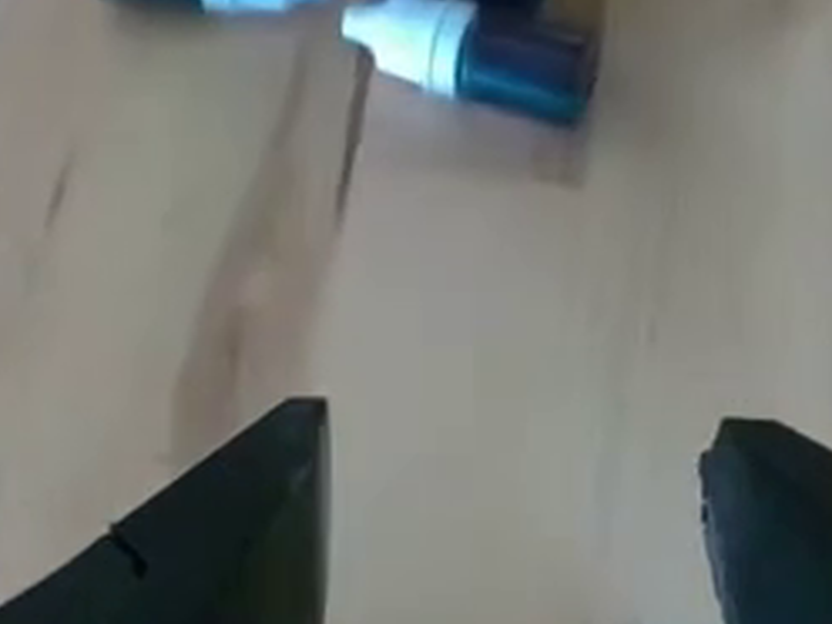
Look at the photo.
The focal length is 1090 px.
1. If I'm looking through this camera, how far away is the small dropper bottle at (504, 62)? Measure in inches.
7.7
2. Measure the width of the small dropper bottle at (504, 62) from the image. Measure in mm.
17
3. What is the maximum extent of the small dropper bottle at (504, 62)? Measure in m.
0.049
